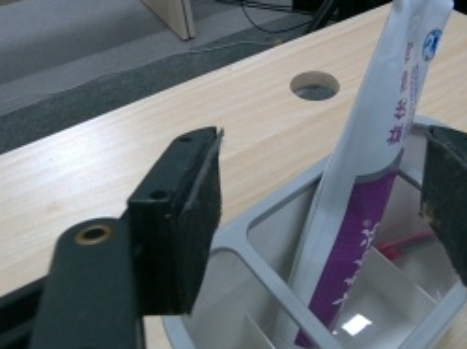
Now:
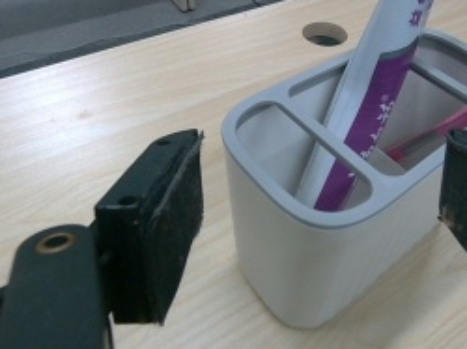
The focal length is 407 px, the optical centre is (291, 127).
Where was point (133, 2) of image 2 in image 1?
[134, 35]
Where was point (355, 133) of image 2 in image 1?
[336, 259]
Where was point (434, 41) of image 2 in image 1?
[426, 133]
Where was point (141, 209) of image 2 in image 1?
on the gripper
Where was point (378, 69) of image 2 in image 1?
[355, 193]
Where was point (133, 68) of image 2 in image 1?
[108, 144]
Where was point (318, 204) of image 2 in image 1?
[301, 336]
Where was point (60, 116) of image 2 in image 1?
[27, 212]
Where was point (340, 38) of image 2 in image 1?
[332, 87]
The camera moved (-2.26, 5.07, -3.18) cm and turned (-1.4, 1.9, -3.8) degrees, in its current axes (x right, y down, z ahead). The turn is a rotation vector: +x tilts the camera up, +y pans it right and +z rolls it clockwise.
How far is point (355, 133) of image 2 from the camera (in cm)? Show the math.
In image 1: (336, 259)
Lens distortion: small
Corrected for the turn = (336, 259) rotated by (1.4, -1.9, 3.8) degrees = (314, 250)
Disparity in y = 250 - 133 = 117 px
Pixels from centre = 250 - 127 = 123 px
Depth = (focal length * move down - pixels from centre * move ahead) / disparity = (407 * 5.07 - 123 * (-3.18)) / 117 = (2063.49 - (-391.14)) / 117 = 2454.63 / 117 = 21.0 cm
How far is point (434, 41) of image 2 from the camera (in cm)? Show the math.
In image 1: (426, 133)
Lens distortion: small
Corrected for the turn = (426, 133) rotated by (1.4, -1.9, 3.8) degrees = (411, 131)
Disparity in y = 131 - 41 = 90 px
Pixels from centre = 131 - 127 = 4 px
Depth = (focal length * move down - pixels from centre * move ahead) / disparity = (407 * 5.07 - 4 * (-3.18)) / 90 = (2063.49 - (-12.72)) / 90 = 2076.21 / 90 = 23.1 cm
